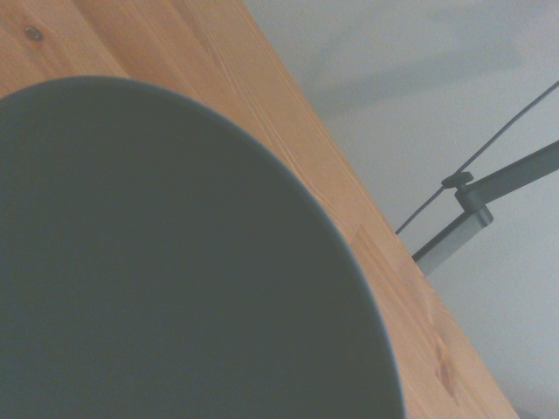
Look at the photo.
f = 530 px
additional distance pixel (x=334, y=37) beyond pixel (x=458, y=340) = 7.0 inches
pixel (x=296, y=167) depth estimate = 18.1 inches
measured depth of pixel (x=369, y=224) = 20.5 inches
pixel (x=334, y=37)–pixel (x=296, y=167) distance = 14.7 inches
